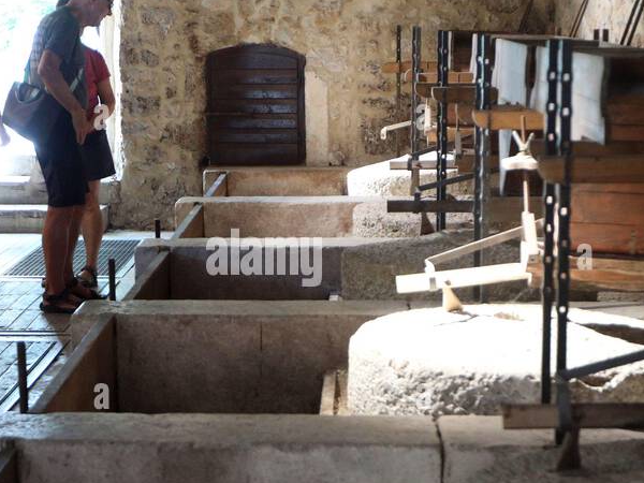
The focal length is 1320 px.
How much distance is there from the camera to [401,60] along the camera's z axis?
430 inches

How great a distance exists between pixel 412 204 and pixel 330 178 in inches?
182

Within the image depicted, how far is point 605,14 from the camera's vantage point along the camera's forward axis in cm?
792

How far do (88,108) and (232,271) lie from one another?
1.33m

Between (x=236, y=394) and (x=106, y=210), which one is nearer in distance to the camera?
(x=236, y=394)

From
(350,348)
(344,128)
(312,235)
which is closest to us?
(350,348)

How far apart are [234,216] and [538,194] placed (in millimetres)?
3039

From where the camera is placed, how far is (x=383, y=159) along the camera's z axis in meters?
11.8

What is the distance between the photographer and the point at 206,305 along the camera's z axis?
4918mm

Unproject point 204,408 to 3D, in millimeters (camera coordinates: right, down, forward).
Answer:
(-436, 619, 4867)

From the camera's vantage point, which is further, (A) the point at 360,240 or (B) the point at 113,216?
(B) the point at 113,216

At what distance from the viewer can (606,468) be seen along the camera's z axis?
2966 millimetres

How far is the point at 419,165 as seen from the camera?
25.9 ft

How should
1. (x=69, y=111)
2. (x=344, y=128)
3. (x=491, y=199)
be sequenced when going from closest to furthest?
(x=491, y=199)
(x=69, y=111)
(x=344, y=128)

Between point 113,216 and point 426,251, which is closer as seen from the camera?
point 426,251

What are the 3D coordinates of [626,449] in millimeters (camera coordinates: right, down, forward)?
(717, 490, 3131)

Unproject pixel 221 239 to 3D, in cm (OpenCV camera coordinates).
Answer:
(-50, -1, 651)

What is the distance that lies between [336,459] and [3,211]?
8735mm

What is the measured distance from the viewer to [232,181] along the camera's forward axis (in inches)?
416

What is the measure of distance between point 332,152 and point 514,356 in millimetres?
8233

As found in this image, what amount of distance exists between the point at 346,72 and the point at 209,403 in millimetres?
7320

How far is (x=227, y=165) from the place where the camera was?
1198cm

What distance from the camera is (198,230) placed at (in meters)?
8.05
